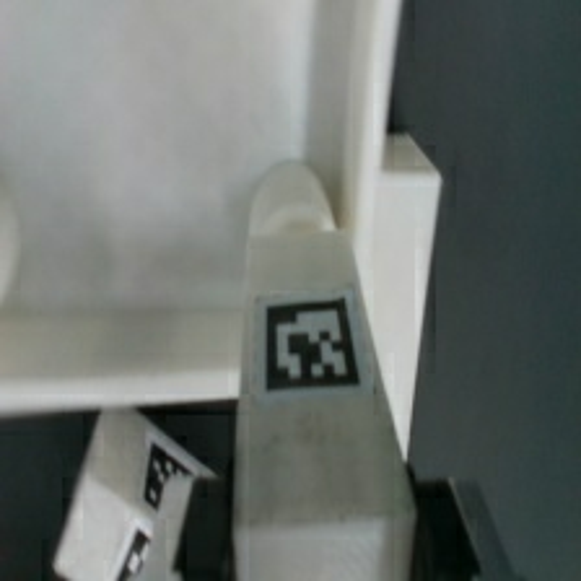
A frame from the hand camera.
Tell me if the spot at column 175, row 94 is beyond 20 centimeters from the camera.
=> no
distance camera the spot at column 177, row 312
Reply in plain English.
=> Its depth is about 16.3 centimeters.
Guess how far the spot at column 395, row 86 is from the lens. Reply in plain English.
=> Roughly 15.5 centimeters.
